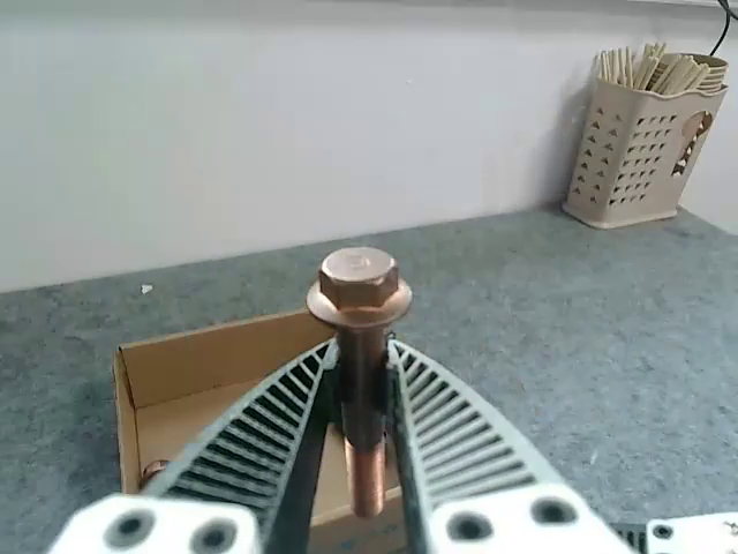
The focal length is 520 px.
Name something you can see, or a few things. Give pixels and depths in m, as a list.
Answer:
- beige perforated holder [638,150]: 0.583 m
- plain pale wall [288,127]: 0.470 m

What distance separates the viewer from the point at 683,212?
0.703 meters

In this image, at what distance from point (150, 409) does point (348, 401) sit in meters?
0.264

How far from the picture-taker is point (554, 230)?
0.624 m

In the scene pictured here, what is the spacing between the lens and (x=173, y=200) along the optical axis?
17.96 inches

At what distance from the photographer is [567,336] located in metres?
0.448

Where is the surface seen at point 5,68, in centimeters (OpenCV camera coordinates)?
(-25.0, -14.3, 35.6)

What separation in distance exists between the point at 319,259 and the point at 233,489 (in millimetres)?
438

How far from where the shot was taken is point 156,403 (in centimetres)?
34.2

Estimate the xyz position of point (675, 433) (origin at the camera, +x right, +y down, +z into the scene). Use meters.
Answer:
(0.213, 0.109, 0.363)

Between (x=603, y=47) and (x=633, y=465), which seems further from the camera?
(x=603, y=47)

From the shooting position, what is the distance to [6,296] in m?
0.430

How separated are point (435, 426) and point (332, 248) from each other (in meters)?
0.450

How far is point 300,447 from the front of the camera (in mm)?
96

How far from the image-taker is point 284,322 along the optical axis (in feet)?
1.162

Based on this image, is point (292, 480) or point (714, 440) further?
point (714, 440)

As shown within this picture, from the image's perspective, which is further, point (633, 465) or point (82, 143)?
point (82, 143)

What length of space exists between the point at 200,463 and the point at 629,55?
662 millimetres
